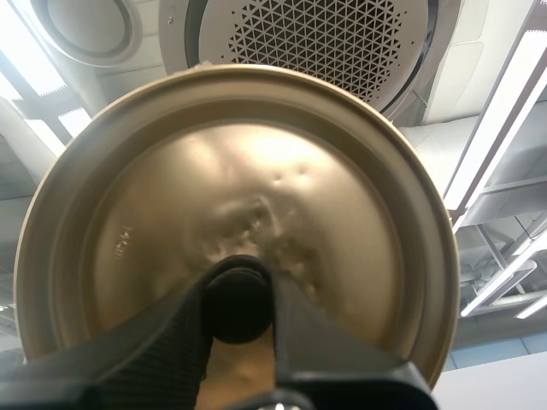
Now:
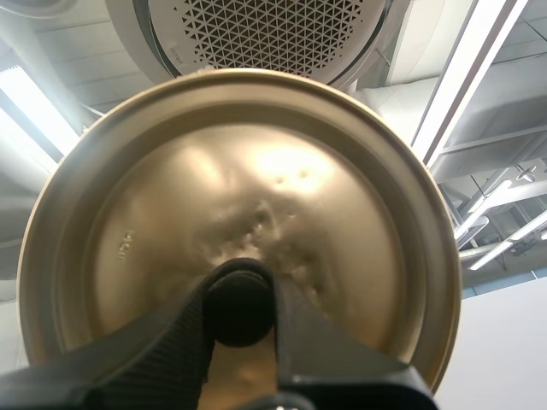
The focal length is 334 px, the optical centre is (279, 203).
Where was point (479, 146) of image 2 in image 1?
[524, 186]
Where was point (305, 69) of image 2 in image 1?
hidden
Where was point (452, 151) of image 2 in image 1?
[493, 191]
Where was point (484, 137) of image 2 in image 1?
[528, 177]
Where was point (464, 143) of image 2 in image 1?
[506, 183]
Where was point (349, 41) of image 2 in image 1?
[387, 80]
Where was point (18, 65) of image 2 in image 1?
[81, 107]
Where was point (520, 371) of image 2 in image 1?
out of view
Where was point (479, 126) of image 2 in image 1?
[522, 166]
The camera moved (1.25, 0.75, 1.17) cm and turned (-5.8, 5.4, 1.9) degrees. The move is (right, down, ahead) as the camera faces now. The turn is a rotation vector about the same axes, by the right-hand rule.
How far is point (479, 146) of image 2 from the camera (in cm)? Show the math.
Match in image 1: (524, 186)
Lens distortion: small
With the camera's turn undone = (524, 186) rotated by (5.8, -5.4, -1.9) degrees = (480, 147)
Disparity in x = 480 - 479 = 1 px, too small to triangulate
Depth by eye ≈ 179.1 cm
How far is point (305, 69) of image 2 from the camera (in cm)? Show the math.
Match in image 1: hidden, so can't triangulate
Depth by eye ≈ 102.0 cm
